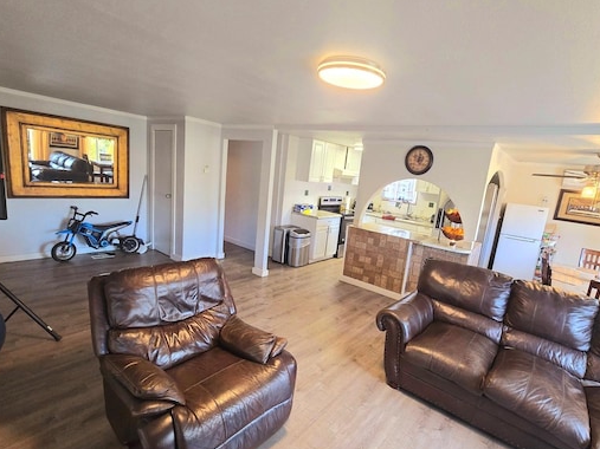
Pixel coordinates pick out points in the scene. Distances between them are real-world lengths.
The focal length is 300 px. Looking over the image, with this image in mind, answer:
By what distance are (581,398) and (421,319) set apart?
1.10 meters

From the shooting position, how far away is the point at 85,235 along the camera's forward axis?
5.05m

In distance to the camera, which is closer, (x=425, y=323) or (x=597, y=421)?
(x=597, y=421)

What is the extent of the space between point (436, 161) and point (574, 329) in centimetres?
251

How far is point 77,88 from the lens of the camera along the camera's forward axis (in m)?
3.64

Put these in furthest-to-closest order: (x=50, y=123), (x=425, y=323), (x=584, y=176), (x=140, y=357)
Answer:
(x=50, y=123) > (x=584, y=176) > (x=425, y=323) > (x=140, y=357)

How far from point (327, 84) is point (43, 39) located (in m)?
1.82

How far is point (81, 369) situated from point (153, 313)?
41.6 inches

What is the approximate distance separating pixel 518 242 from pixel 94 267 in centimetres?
661

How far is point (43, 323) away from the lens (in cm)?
281

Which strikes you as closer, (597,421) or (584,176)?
(597,421)

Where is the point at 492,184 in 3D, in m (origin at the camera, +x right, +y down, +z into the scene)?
(3.21, -0.64, 4.77)

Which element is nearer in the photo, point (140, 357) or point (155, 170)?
point (140, 357)

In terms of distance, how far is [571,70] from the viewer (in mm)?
1469

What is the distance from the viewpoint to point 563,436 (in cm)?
153

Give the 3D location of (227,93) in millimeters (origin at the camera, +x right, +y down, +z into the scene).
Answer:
(-646, -1200, 2966)

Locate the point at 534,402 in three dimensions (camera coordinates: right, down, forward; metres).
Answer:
(1.43, 1.09, 1.67)

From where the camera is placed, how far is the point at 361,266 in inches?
181

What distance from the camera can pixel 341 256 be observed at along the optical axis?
622 centimetres

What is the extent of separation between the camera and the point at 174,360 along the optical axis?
1.89 metres

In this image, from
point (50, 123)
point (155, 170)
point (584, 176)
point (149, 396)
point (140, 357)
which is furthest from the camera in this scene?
point (155, 170)

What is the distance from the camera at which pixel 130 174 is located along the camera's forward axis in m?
5.47

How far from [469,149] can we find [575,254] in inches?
136
